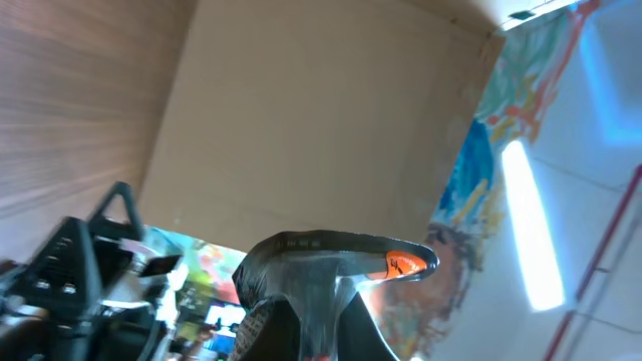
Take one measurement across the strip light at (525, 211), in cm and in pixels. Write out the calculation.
Real span ≈ 107.0 cm
Edges: (510, 143), (548, 308)
Span in pixels = √((548 - 510)² + (308 - 143)²) = 169 px
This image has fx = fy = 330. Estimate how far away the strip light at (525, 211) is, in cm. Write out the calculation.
Depth = focal length × real span / span in pixels = 330 × 107.0 / 169 = 208.9 cm
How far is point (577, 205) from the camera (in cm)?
200.3
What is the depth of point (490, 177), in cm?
233.8
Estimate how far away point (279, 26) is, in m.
0.81
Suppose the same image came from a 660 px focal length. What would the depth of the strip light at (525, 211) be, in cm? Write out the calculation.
Depth = focal length × real span / span in pixels = 660 × 107.0 / 169 = 417.9 cm
